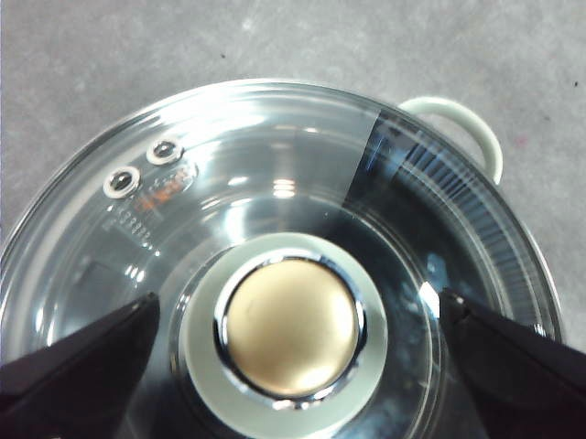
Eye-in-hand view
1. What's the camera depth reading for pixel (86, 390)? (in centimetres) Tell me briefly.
About 9.3 cm.
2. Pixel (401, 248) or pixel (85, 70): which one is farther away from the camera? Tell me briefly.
Pixel (85, 70) is the farther one.
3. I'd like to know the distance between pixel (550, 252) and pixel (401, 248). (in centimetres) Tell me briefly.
My estimate is 16.7 cm.
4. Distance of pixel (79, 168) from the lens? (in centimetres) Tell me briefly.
The camera is 18.7 cm from pixel (79, 168).
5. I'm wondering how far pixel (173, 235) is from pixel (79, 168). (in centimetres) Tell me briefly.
~5.6 cm
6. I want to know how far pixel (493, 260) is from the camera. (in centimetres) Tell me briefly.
Roughly 19.7 cm from the viewpoint.
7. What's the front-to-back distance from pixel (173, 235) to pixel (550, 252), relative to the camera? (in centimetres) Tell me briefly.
My estimate is 11.6 cm.
